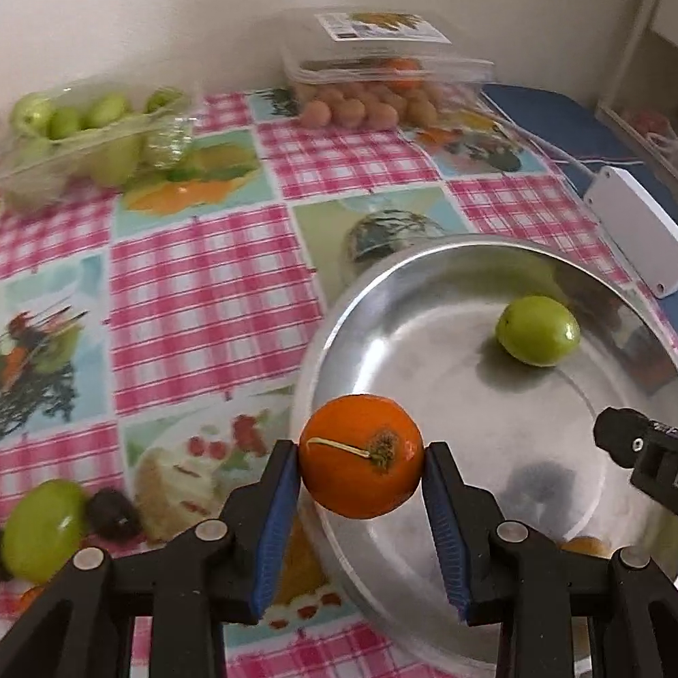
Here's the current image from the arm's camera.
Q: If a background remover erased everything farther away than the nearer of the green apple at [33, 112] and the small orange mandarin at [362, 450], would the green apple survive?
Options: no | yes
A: no
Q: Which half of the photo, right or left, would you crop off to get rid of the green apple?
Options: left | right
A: left
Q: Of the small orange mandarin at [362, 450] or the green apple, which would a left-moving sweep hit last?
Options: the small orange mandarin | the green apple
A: the green apple
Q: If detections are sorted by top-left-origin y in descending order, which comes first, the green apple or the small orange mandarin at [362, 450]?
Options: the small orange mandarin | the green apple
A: the small orange mandarin
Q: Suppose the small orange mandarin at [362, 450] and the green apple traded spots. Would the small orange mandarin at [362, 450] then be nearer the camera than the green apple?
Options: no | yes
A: no
